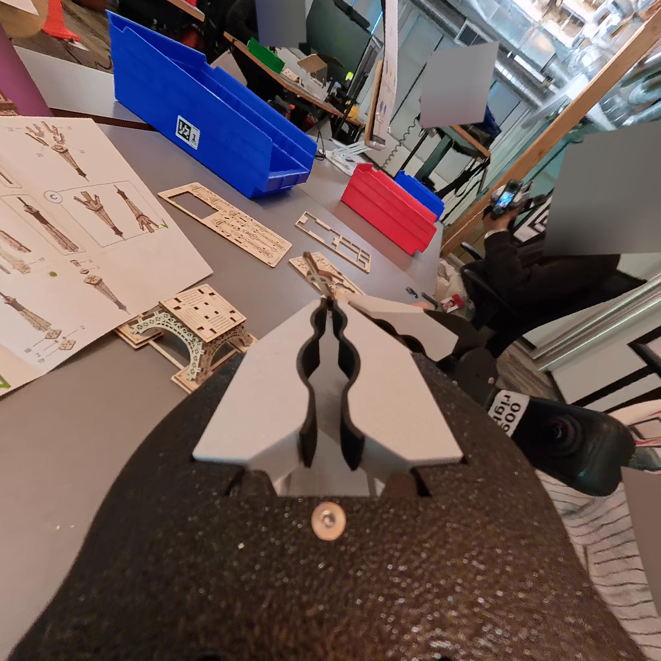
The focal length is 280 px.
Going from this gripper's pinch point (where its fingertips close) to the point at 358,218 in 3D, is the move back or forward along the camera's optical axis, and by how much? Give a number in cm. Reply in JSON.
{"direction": "forward", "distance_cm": 62.7}

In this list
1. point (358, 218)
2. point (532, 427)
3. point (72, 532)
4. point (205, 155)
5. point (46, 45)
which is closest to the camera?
point (72, 532)

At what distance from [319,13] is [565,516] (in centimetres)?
748.9

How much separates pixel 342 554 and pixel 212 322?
0.654ft

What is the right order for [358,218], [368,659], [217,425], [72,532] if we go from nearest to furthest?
[368,659], [217,425], [72,532], [358,218]

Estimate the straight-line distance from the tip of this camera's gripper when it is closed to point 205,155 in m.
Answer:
0.456

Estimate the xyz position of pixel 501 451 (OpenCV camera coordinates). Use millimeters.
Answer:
(41, 29, 66)

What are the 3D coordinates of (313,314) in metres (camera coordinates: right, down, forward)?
(-0.007, -0.007, 0.119)

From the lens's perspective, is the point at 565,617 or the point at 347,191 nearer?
the point at 565,617

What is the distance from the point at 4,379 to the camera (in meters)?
0.156

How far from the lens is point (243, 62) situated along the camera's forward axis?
8.671ft

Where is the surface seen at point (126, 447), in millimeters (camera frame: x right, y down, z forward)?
(-124, 71, 168)

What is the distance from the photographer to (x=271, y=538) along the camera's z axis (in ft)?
0.156

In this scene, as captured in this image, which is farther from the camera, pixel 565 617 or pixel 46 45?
pixel 46 45

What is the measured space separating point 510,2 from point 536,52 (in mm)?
872

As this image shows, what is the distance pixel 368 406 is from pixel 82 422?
18.4cm

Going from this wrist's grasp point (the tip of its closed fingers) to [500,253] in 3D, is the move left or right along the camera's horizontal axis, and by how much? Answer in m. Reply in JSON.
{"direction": "right", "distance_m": 0.608}

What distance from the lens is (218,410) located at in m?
0.076

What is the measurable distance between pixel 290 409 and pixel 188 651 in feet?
0.147

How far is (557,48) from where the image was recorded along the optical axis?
3925 mm

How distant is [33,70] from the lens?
37.7cm

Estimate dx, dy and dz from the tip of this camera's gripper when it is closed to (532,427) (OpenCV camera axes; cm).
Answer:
(13.2, 7.8, 2.8)

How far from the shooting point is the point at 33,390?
0.533 ft

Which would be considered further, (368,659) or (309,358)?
(309,358)

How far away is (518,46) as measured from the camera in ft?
14.022

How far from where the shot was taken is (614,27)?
2.525 m

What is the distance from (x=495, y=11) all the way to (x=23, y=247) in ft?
21.911
